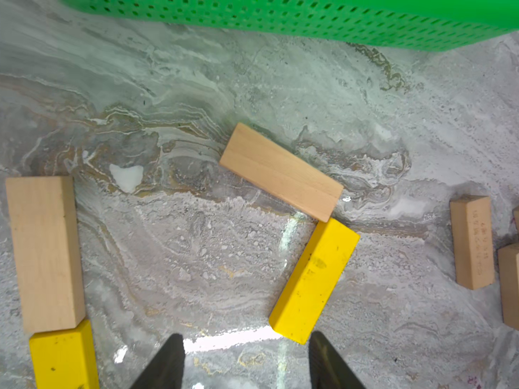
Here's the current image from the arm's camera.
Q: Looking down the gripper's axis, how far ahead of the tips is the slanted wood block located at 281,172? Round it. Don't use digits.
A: four inches
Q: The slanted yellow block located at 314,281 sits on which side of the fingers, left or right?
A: right
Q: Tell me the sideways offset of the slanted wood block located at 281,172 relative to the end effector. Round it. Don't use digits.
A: right one inch
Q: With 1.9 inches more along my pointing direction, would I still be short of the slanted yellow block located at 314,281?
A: yes
